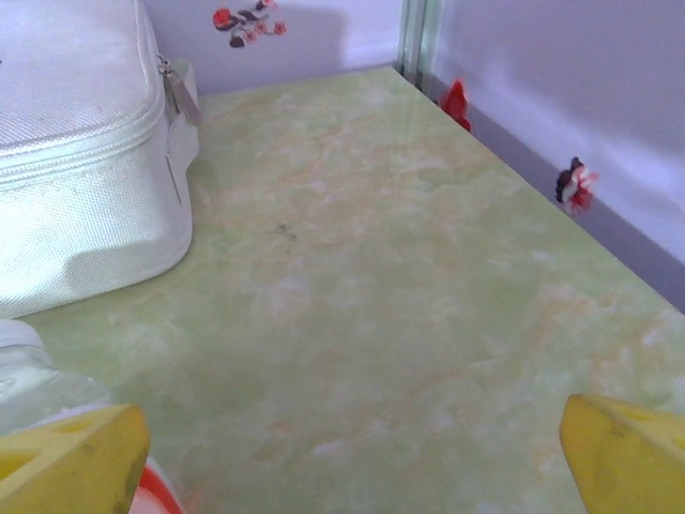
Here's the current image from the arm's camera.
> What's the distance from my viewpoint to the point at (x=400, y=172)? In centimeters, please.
32.1 cm
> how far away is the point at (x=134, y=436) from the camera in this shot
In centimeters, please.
9.0 cm
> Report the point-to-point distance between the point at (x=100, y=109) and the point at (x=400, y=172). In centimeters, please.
20.3 cm
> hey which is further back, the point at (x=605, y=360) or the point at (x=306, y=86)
The point at (x=306, y=86)
